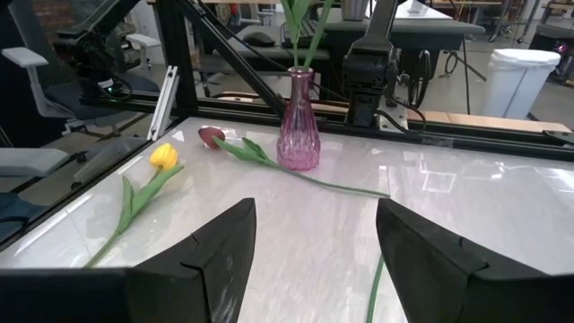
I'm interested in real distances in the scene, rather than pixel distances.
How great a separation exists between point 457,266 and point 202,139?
504mm

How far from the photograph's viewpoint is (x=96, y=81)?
636 mm

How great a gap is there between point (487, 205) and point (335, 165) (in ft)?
0.725

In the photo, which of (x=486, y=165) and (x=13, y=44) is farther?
(x=13, y=44)

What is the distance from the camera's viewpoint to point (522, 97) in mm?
2408

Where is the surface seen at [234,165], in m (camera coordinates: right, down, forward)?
(-0.095, 0.004, 0.481)

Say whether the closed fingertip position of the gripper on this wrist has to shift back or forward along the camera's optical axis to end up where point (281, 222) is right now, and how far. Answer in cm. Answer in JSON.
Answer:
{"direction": "forward", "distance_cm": 25.5}

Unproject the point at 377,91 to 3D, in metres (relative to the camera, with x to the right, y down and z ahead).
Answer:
(0.149, -0.124, 0.503)

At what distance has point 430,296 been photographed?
0.235ft

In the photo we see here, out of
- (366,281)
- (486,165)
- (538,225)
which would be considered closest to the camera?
(366,281)

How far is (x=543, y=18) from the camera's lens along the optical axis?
3.747 meters

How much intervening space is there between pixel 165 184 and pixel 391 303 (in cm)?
34.1

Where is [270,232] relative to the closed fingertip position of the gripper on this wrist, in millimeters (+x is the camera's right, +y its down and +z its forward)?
(-36, 65, 239)

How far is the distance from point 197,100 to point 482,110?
2.764 m

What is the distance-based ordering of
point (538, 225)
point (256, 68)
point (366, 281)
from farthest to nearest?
point (256, 68), point (538, 225), point (366, 281)

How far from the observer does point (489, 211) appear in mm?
382

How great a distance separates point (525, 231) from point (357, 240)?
8.15 inches

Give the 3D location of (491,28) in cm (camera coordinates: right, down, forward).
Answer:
(303.5, -205.4, 436.4)

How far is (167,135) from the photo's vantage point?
22.41 inches

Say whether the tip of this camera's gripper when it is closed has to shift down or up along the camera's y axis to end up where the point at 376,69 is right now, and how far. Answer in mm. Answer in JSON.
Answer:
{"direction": "up", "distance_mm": 174}

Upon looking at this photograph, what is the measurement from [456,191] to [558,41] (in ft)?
14.493

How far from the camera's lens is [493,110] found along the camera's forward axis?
252.4 centimetres

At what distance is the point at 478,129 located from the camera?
0.543m

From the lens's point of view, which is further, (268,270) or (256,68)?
(256,68)

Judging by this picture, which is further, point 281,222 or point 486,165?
point 486,165

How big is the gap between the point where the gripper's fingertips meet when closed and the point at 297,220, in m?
0.264

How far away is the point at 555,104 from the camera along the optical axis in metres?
2.949
